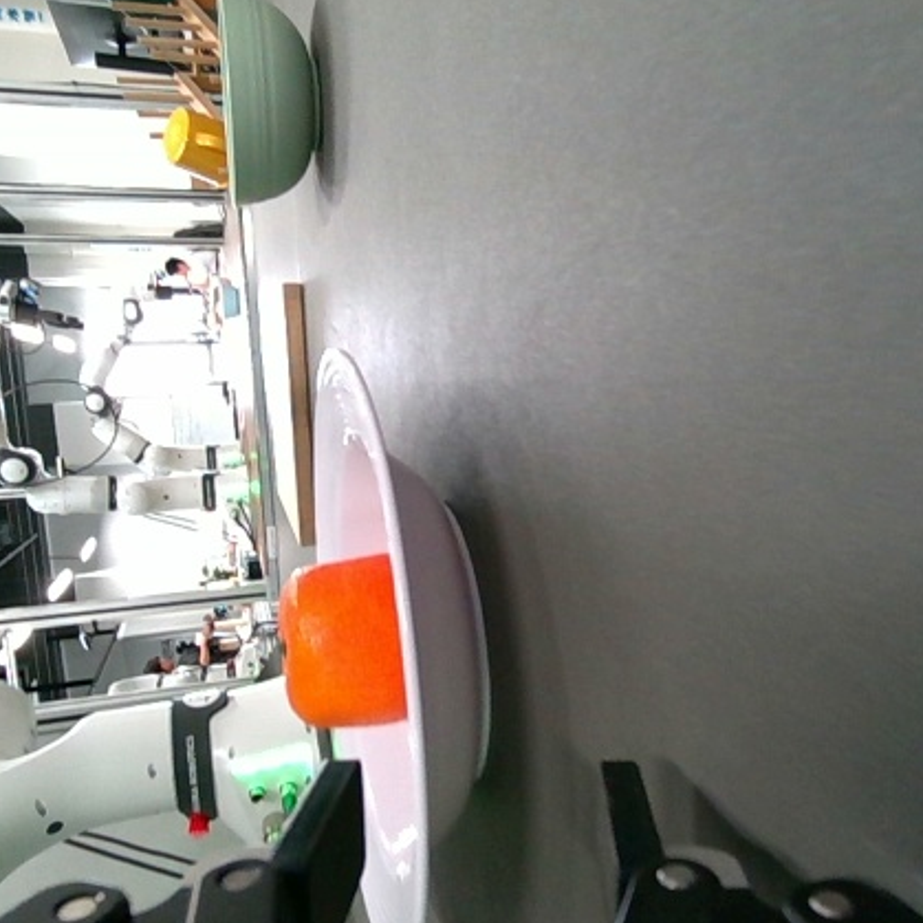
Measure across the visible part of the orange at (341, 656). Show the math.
Physical span ≈ 5.8 cm
Edge pixels: (331, 563), (350, 725)
Apparent span = √((350 - 331)² + (725 - 563)²) = 163 px
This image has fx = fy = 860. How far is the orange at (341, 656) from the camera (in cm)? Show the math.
Distance = focal length × physical span / apparent span = 860 × 5.8 / 163 = 30.6 cm
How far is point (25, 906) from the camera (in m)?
0.109
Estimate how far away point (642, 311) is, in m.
0.157
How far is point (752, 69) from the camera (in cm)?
12.0
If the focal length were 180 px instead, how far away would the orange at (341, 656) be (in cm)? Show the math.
Distance = focal length × physical span / apparent span = 180 × 5.8 / 163 = 6.4 cm
